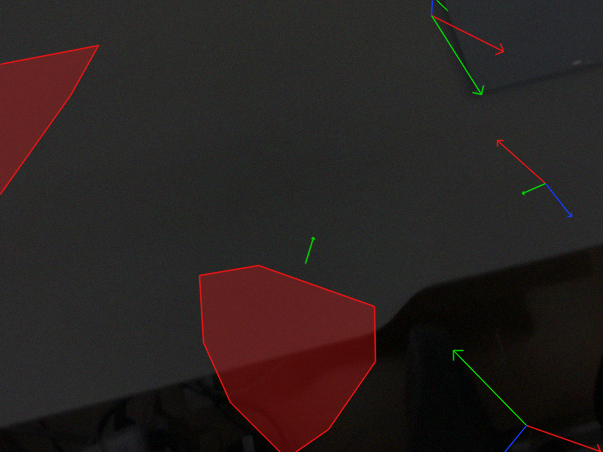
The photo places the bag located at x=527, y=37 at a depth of 512 mm.
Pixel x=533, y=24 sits 514 mm from the camera.
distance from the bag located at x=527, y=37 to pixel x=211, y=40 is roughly 277 mm
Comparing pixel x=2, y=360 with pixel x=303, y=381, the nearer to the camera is pixel x=2, y=360.
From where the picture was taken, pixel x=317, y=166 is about 483 mm away.
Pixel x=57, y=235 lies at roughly 468 mm from the camera.
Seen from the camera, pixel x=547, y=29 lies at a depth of 513 mm.
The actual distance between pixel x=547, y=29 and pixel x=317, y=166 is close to 240 mm.
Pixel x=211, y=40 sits 512 mm from the camera.
